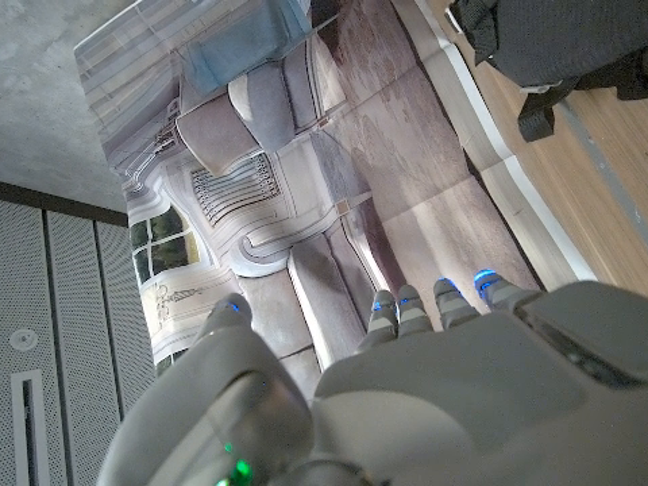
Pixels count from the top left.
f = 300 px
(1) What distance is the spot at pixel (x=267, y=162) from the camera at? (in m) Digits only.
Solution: 0.681
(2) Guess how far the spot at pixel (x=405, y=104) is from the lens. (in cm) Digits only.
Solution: 55.7
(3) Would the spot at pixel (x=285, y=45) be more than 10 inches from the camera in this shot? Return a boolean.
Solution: true
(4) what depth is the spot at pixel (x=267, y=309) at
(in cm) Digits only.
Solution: 65.0
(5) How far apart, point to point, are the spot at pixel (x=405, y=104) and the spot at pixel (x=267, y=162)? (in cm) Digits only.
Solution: 30.9
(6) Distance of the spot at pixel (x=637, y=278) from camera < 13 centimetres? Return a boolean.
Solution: false
